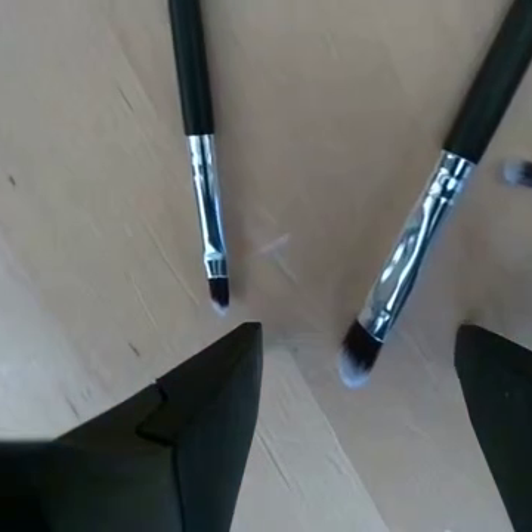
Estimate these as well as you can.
1. To slide the silver ferrule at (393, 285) to the nearest side edge of the photo, which way should it move, left or right?
Right
2. To tow the thin dark brush at (525, 175) toward the nearer side edge of the picture, do you pull it right?
Yes
3. If the thin dark brush at (525, 175) is struck on the side facing away from the silver ferrule, which way does it get knocked from the camera's view, right or left?
Left
4. I want a half-size crop that excludes the thin black brush at (525, 24). Which half do I discard, left or right?
Right
5. Zoomed in at the top of this image and scrolling down, which of the thin black brush at (525, 24) or the silver ferrule comes into view first?
The thin black brush
